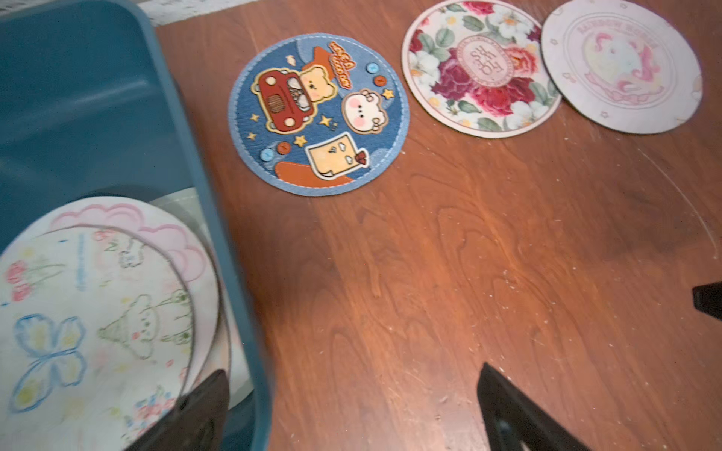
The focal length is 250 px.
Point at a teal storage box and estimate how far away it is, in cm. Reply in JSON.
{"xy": [78, 98], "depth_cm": 24.5}
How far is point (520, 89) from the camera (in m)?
0.275
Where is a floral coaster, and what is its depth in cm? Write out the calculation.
Position in the image: (480, 67)
Edges: (410, 87), (540, 51)
Apparent span = sqrt((540 - 410)^2 + (87 - 51)^2) = 135 px
Actual span ≈ 15.8 cm
Depth = focal length * actual span / apparent span = 250 * 15.8 / 135 = 29.3 cm
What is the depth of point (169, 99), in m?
0.175
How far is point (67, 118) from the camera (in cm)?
25.1
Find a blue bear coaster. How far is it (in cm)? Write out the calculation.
Position in the image: (317, 113)
Edges: (231, 131), (405, 98)
Apparent span = sqrt((405 - 231)^2 + (131 - 98)^2) = 177 px
Actual span ≈ 18.3 cm
Depth = focal length * actual span / apparent span = 250 * 18.3 / 177 = 25.8 cm
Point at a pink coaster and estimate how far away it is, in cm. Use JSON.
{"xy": [622, 67], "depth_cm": 28.3}
